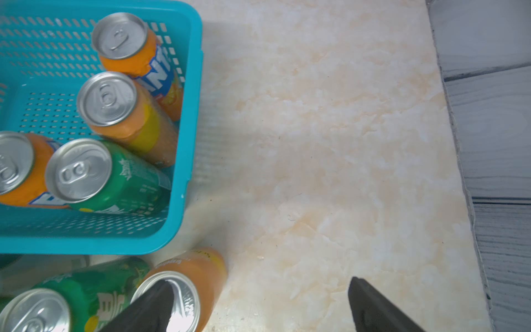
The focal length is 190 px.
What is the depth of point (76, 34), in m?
0.246
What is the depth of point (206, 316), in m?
0.151
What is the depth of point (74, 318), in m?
0.143
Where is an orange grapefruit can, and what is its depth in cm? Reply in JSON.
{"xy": [194, 272], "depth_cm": 15.7}
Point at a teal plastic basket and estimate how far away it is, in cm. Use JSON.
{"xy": [48, 57], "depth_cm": 27.0}
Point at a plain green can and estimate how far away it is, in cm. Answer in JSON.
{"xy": [96, 175], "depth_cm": 16.1}
